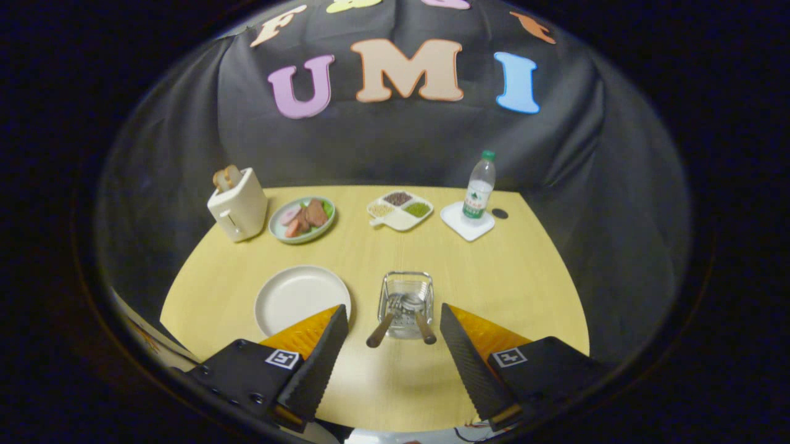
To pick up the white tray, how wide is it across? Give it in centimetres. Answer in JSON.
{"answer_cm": 18.3}
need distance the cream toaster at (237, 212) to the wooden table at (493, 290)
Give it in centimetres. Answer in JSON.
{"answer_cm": 67.5}
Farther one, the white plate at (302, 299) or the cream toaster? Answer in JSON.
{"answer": "cream toaster"}
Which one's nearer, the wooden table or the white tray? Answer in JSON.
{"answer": "wooden table"}
